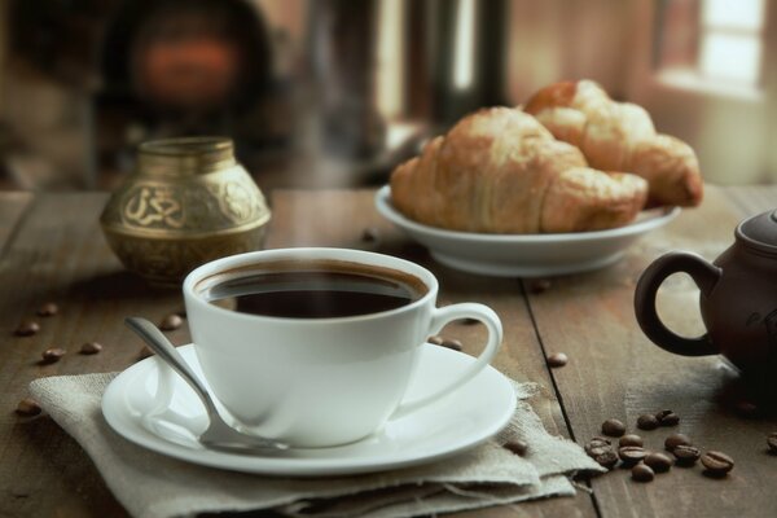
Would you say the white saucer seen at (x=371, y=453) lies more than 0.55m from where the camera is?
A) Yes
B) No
A)
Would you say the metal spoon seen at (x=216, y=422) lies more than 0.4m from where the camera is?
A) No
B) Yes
B)
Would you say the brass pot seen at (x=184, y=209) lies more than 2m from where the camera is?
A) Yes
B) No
B)
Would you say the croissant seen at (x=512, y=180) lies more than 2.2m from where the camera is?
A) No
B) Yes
A)
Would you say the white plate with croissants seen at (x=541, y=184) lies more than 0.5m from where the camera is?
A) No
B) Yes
B)
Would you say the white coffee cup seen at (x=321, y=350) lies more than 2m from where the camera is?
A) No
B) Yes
A)
